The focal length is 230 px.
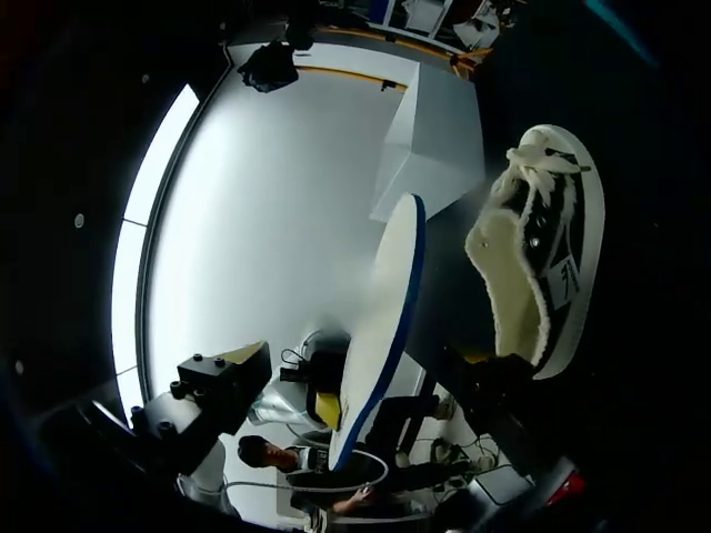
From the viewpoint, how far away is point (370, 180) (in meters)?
1.539

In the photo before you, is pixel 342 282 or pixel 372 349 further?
pixel 342 282

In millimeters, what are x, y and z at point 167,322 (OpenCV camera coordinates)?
(-1566, 470, 1404)

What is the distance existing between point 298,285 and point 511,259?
4.689 feet

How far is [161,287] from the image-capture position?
1414 millimetres

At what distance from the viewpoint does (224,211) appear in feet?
4.804

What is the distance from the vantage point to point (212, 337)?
56.33 inches

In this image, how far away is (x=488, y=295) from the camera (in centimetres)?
29.2

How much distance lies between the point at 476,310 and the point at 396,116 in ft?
1.849

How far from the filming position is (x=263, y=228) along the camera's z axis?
4.869 feet

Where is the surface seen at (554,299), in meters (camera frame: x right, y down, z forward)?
(0.146, 0.025, 0.128)

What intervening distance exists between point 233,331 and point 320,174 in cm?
125.5

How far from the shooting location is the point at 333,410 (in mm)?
172

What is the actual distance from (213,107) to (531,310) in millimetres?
2545

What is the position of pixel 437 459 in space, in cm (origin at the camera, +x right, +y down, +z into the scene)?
(51.4, 126.7, 107.1)

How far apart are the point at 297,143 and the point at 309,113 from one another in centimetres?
29.1

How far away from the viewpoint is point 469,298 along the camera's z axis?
1.111 feet

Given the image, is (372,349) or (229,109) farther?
(229,109)

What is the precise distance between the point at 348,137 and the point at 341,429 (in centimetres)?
173.4

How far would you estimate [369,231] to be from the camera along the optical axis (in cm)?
153.7

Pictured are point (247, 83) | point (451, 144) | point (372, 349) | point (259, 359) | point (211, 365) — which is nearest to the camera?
point (211, 365)

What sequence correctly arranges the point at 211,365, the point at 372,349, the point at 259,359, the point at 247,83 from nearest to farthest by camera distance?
the point at 211,365, the point at 259,359, the point at 372,349, the point at 247,83

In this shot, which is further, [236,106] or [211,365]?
[236,106]
